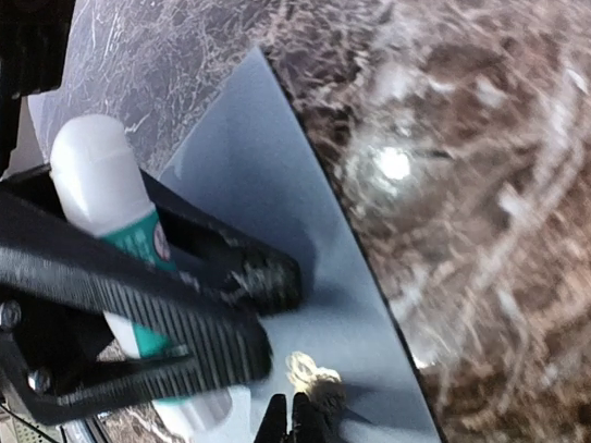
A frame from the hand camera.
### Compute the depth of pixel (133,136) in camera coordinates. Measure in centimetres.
19.0 cm from the camera.

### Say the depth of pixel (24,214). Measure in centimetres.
7.1 cm or so.

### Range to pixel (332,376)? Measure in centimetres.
That's 9.2 cm.

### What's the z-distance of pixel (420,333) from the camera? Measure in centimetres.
It's about 7.6 cm away.

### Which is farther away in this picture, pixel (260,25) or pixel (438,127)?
I think pixel (260,25).

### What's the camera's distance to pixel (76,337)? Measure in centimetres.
9.0 cm from the camera.

